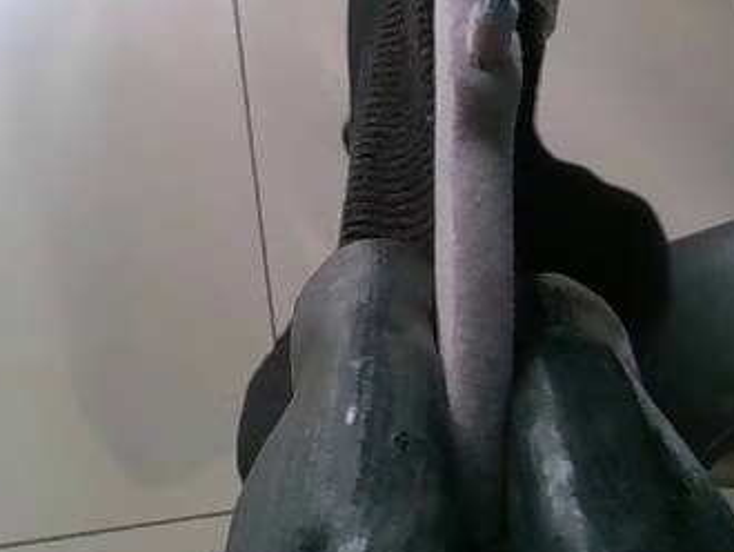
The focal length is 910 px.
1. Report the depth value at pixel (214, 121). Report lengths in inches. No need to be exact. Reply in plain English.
From the viewpoint of this photo, pixel (214, 121) is 34 inches away.
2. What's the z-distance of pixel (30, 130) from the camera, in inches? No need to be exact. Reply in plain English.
Pixel (30, 130) is at a depth of 33 inches.
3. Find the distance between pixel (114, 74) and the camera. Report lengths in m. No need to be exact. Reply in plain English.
In camera coordinates, pixel (114, 74) has a depth of 0.86 metres.
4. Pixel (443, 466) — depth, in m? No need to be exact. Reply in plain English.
Along the camera's viewing axis, pixel (443, 466) is 0.06 metres out.
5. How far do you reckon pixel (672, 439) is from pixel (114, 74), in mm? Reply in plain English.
The estimated distance from pixel (114, 74) to pixel (672, 439) is 858 millimetres.
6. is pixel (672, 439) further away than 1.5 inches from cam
Yes.
